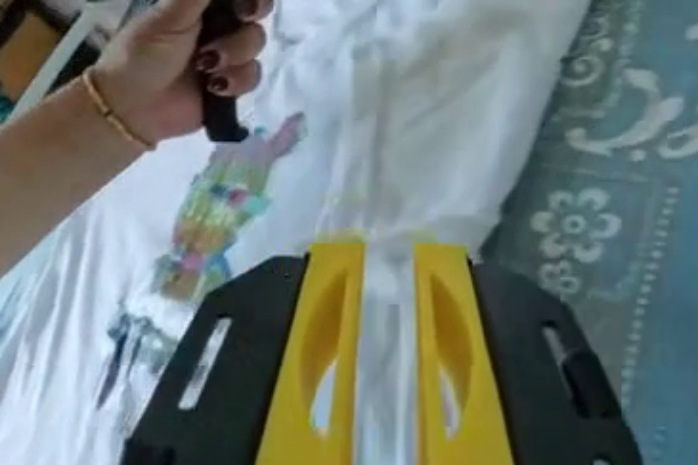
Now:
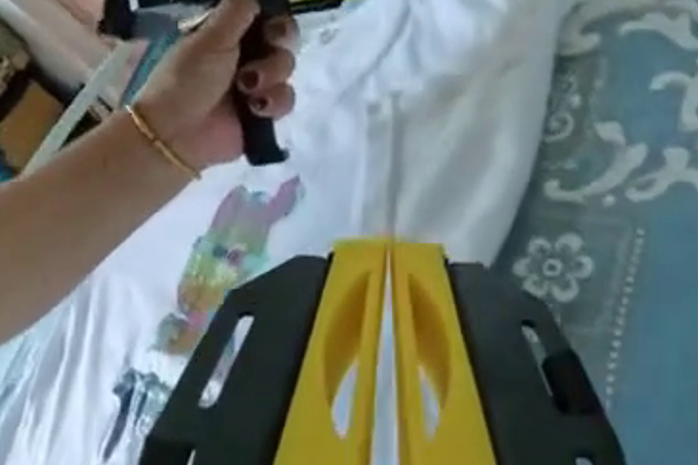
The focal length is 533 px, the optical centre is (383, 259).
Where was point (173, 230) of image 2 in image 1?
[162, 173]
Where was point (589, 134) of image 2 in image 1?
[619, 82]
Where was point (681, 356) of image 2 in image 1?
out of view
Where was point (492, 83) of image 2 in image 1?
[514, 19]
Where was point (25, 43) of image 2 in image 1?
out of view
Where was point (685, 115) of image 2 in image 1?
out of view
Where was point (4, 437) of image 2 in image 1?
out of view
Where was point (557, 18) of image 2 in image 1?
out of view
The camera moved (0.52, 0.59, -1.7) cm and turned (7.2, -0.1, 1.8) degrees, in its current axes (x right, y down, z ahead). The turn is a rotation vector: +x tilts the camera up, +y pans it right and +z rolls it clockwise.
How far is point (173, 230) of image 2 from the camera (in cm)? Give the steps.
Same point in image 1: (162, 173)
Lens distortion: too large to triangulate
Estimated depth ≈ 52.1 cm
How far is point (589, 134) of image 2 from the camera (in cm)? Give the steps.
Same point in image 1: (619, 82)
Lens distortion: too large to triangulate
Estimated depth ≈ 26.5 cm
